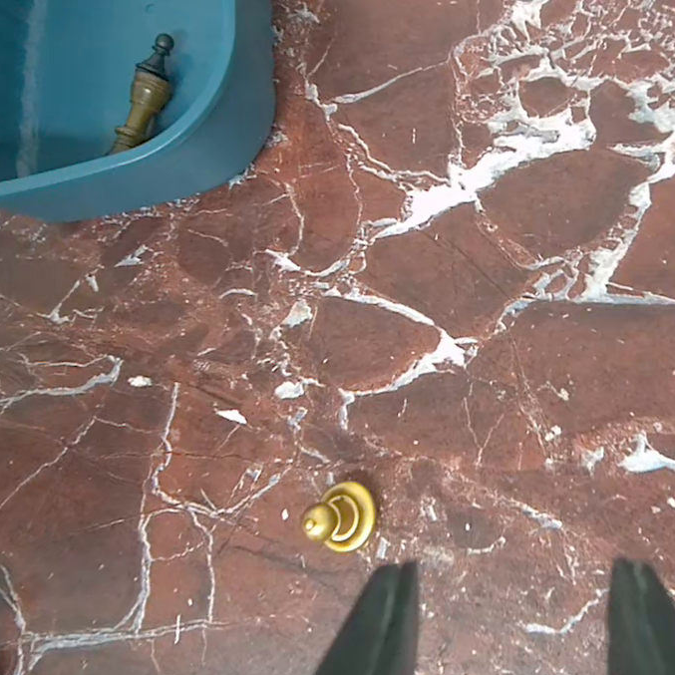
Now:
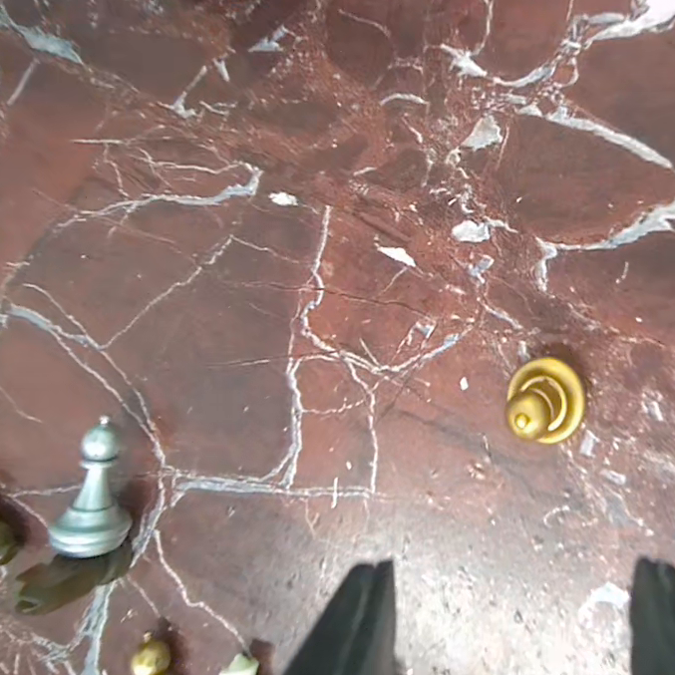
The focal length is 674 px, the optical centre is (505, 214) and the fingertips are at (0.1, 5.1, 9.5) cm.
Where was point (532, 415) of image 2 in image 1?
[329, 527]
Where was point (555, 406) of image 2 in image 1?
[348, 519]
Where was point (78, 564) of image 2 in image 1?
out of view
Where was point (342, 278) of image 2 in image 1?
[187, 441]
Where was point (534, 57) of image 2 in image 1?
[334, 253]
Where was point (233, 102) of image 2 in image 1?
[101, 307]
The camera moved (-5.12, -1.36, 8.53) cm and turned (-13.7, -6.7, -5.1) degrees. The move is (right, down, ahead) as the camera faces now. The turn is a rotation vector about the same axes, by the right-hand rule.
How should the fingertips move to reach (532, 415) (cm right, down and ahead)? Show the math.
Same point in image 1: (329, 527)
Lens distortion: small
Corrected for the turn = (329, 527) rotated by (13.7, 6.7, 5.1) degrees = (403, 331)
Disparity in x = 403 − 532 = -129 px
Pixels from centre = 403 − 505 = -102 px
Depth = (focal length × move right − pixels from centre × move ahead) ÷ disparity = (674 × (-5.12) − (-102) × 8.53) ÷ (-129) = (-3450.88 − (-870.06)) ÷ (-129) = -2580.82 ÷ (-129) = 20.0 cm
Right of the camera ≈ 0.8 cm
Down from the camera ≈ 5.6 cm
Offset = (right, down, depth) − fingertips = (0.8, 5.6, 20.0) − (0.1, 5.1, 9.5) = (0.7, 0.5, 10.5) cm
If I closed now, would that point be between the fingertips? no
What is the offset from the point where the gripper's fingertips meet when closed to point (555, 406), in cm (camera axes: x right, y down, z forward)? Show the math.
Same point in image 1: (348, 519)
Lens distortion: small
Corrected for the turn = (348, 519) rotated by (13.7, 6.7, 5.1) degrees = (420, 327)
Disparity in x = 420 − 555 = -135 px
Pixels from centre = 420 − 505 = -85 px
Depth = (focal length × move right − pixels from centre × move ahead) ÷ disparity = (674 × (-5.12) − (-85) × 8.53) ÷ (-135) = (-3450.88 − (-725.05)) ÷ (-135) = -2725.83 ÷ (-135) = 20.2 cm
Right of the camera ≈ 1.5 cm
Down from the camera ≈ 5.3 cm
Offset = (right, down, depth) − fingertips = (1.5, 5.3, 20.2) − (0.1, 5.1, 9.5) = (1.4, 0.2, 10.7) cm
If I closed now, would that point be between the fingertips? no
